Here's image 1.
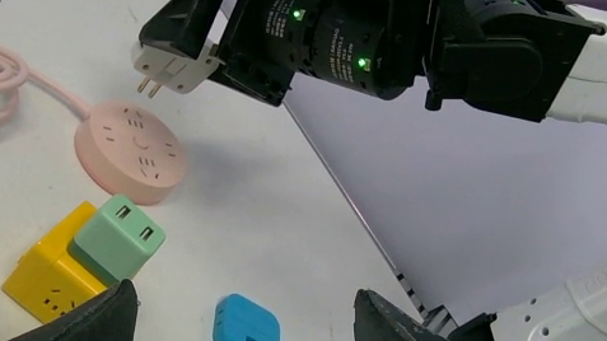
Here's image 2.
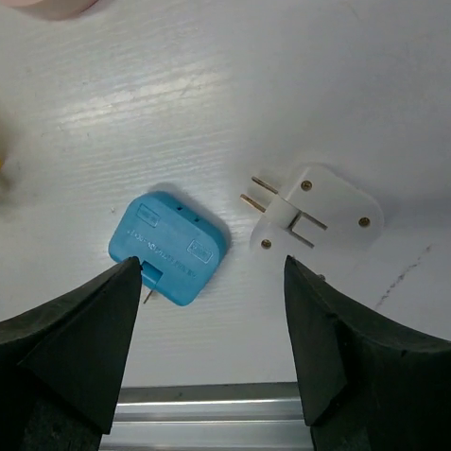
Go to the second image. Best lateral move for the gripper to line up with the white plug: right.
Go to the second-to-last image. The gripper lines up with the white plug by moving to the left.
